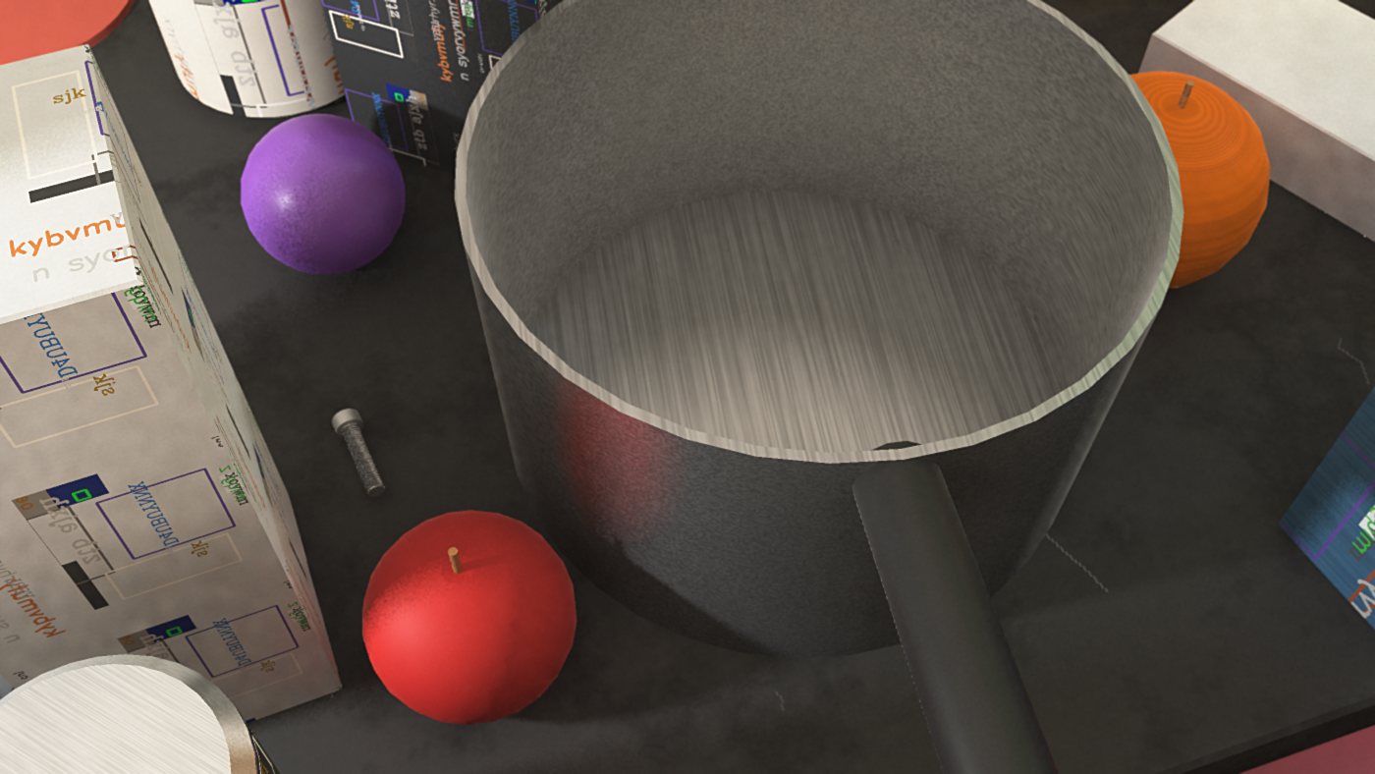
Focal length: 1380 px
Taking 200 mm as the threshold, is the bolt near (358, 449) beyond it from the camera?
Answer:
yes
Relative to the camera, is the point at (861, 464) farther off than the point at (867, 438)?
Answer:
no
Quick one: depth of the pot near (816, 314)?
Answer:
492 mm
How far apart, point to point, are the ball near (322, 193) and the bolt near (358, 449)?
Answer:
88 mm
What's the depth to the ball near (322, 193)?
Answer:
464 mm
